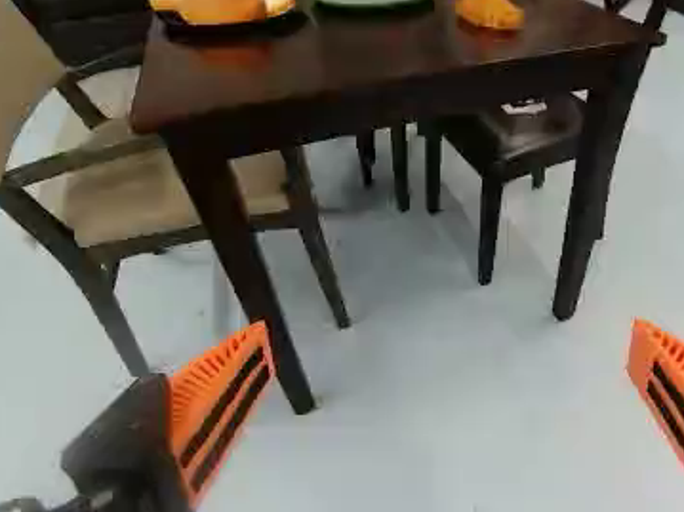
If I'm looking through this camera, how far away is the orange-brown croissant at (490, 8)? 0.698 m.
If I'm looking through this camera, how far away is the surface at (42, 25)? 2.798 m.
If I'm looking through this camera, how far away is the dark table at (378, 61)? 0.653 m.
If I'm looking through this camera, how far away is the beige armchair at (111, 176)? 1.075 m.
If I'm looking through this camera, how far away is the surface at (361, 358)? 1.103 m.
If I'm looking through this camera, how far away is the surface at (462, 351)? 1.066 m.
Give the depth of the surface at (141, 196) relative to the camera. 1.009 m.
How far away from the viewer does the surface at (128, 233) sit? 0.987 m.
